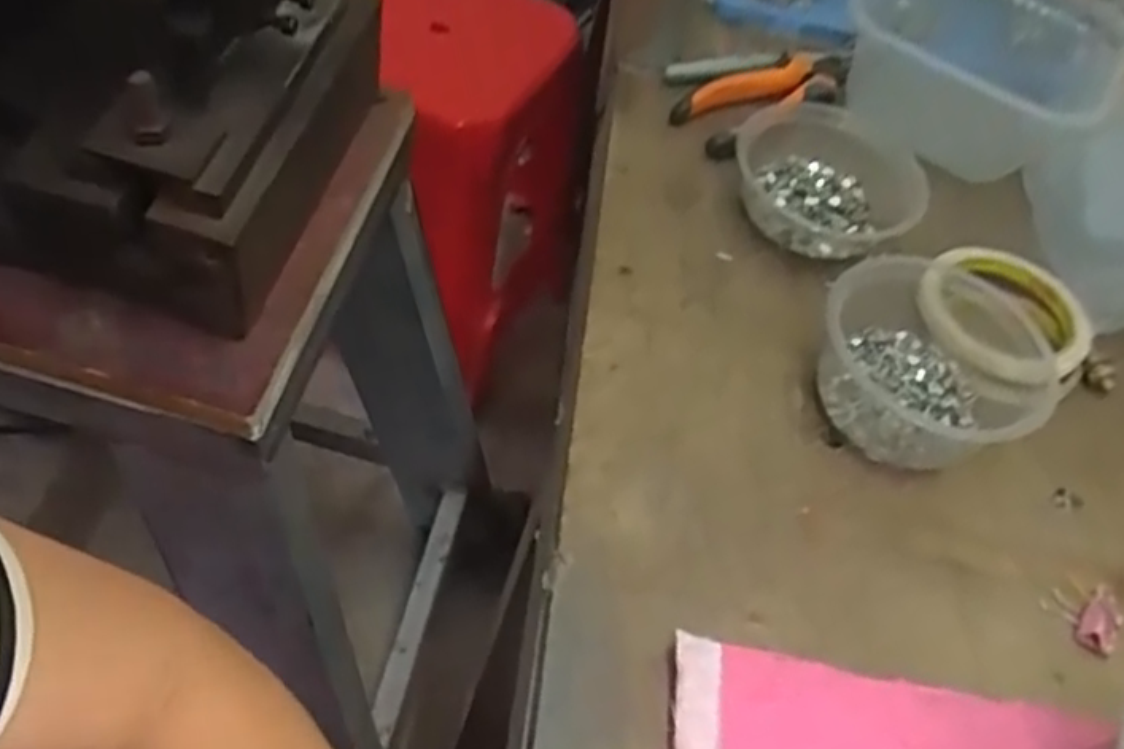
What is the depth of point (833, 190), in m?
0.578
